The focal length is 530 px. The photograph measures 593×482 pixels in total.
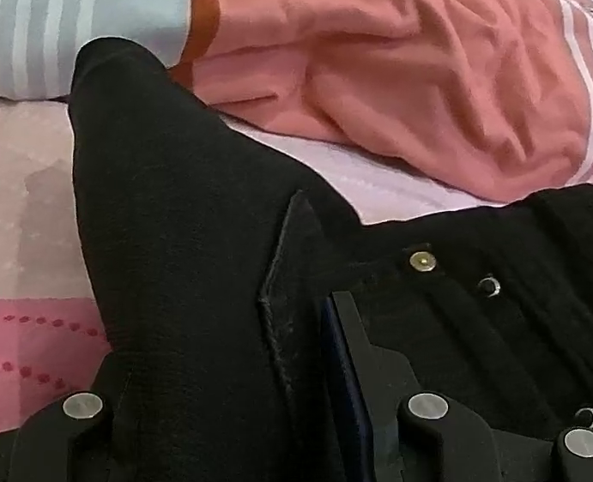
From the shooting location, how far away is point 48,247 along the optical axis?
0.186 m

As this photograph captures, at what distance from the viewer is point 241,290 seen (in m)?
0.115

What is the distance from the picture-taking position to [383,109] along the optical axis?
30.1cm

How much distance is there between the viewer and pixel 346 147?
1.033 ft

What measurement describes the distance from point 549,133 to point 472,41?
82mm

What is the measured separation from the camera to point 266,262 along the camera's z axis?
0.126 m

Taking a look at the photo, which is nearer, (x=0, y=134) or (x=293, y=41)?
(x=0, y=134)

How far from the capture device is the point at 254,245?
12.6cm

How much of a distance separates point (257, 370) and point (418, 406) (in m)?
0.034

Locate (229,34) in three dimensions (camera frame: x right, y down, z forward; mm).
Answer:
(-32, -100, 242)

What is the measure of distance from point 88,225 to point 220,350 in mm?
43

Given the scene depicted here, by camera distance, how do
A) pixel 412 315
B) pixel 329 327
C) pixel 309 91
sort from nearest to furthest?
1. pixel 329 327
2. pixel 412 315
3. pixel 309 91

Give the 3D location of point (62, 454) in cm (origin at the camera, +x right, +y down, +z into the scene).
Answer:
(-3.4, 3.3, 6.9)

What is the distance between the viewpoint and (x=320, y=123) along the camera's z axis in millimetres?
305

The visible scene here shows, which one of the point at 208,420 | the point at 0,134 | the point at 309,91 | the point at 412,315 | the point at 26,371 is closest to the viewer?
the point at 208,420

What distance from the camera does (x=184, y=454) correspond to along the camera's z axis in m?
0.082

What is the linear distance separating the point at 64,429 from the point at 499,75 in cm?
31.8

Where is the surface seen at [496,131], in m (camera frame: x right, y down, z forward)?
(0.127, -0.065, 0.311)

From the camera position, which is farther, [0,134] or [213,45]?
[213,45]

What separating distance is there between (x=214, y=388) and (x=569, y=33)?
0.372 m

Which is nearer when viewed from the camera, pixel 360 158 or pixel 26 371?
pixel 26 371

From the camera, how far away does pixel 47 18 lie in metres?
0.208
